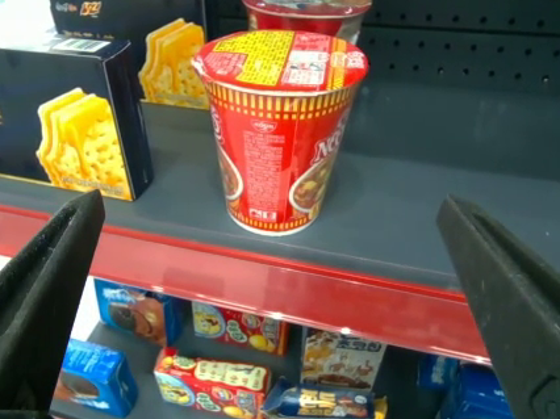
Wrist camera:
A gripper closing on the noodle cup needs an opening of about 7 centimetres.
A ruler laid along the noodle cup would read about 11 centimetres.
